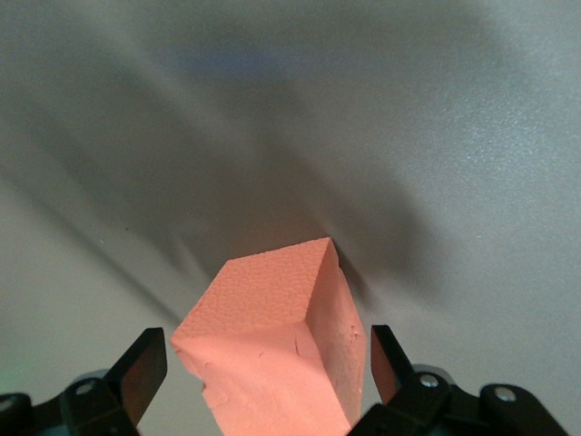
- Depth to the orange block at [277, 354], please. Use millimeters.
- ~125 millimeters
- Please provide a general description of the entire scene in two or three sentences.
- A salmon-pink block with a textured top face and some worn edges rests on a plain, pale grey surface. The dark fingers of a gripper enter from the lower left and lower right, on either side of the block. Soft, overlapping shadows spread across the surface behind it.
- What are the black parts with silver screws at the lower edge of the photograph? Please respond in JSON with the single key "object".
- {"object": "gripper fingers"}
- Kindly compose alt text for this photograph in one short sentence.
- A coral-coloured block sits between two black gripper fingers on a grey surface.
